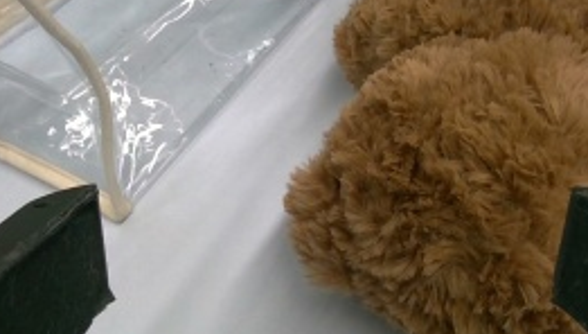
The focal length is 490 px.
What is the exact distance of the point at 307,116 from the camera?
1.010 ft

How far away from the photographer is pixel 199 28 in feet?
1.210

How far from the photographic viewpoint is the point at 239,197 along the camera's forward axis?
27.6cm

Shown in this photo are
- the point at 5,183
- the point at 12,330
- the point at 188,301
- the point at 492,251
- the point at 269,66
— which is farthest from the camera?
the point at 269,66

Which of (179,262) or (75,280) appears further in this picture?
(179,262)

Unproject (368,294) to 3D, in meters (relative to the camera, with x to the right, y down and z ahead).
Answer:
(0.026, 0.046, 0.175)

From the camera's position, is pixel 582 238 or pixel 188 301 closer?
pixel 582 238

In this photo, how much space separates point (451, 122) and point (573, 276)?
0.073 m

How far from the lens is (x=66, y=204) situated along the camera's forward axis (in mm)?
78

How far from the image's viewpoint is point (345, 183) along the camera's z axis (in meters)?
0.171

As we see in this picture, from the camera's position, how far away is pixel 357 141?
173 millimetres

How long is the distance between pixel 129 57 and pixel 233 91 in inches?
3.54

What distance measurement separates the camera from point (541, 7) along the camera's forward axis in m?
0.160

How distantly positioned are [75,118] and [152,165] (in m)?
0.074

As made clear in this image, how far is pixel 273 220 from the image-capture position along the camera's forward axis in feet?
0.870

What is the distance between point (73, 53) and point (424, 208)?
0.526 ft

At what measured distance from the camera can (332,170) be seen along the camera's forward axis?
181 millimetres

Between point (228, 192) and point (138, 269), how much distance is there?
2.50 inches

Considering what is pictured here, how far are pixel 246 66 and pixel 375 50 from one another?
0.409ft

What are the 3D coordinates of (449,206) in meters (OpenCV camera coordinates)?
(0.045, 0.011, 0.143)

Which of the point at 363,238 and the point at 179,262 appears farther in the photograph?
the point at 179,262

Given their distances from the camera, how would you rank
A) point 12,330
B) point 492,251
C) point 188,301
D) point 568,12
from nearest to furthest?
point 12,330 → point 492,251 → point 568,12 → point 188,301

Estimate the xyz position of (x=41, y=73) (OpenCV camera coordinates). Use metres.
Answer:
(-0.185, -0.068, 0.354)
